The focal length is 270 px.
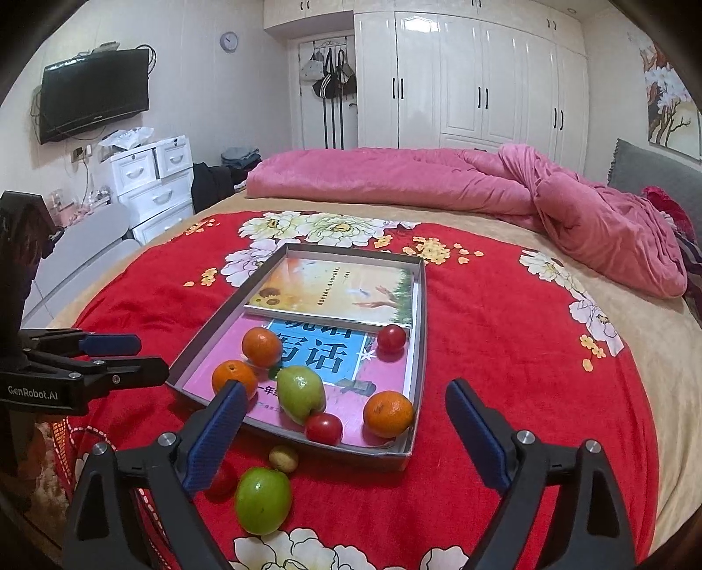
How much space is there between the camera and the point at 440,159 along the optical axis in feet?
3.254

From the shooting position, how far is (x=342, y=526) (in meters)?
0.143

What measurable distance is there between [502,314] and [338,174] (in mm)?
635

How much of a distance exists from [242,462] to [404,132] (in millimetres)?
2739

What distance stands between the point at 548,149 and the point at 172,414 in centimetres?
310.6

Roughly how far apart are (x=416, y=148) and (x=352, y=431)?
2.672 m

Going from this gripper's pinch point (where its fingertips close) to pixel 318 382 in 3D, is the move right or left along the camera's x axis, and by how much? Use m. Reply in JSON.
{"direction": "left", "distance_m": 0.024}

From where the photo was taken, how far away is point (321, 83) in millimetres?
2412

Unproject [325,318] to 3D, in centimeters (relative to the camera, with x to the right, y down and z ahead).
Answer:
(-2.6, 1.3, 30.3)

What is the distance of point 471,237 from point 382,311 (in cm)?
30.1

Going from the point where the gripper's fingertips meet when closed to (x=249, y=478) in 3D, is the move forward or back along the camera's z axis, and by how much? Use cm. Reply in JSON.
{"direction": "forward", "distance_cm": 2.0}

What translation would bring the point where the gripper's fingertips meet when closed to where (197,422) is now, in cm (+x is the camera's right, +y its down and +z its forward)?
(-5.5, 0.4, -5.1)

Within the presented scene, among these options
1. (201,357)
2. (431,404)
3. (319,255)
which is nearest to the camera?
(431,404)

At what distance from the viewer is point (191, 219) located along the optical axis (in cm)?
67.3

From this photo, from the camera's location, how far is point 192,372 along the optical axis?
0.794 feet

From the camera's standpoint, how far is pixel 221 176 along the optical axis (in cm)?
145.7

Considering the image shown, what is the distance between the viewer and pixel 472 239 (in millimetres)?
473

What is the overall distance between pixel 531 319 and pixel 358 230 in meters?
0.357

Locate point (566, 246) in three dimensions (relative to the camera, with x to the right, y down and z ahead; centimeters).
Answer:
(51.6, -14.3, 46.9)

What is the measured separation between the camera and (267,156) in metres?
2.558

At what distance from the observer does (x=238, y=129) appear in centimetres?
199.8

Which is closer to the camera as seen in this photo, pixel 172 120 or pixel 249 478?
pixel 249 478

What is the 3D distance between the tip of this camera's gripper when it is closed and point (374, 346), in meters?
0.157

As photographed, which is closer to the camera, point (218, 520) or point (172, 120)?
point (218, 520)

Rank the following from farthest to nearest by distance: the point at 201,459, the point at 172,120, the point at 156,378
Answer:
1. the point at 172,120
2. the point at 156,378
3. the point at 201,459

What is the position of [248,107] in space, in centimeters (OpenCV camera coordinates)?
(-99.3, -199.7, 201.3)

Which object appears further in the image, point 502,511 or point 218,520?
point 218,520
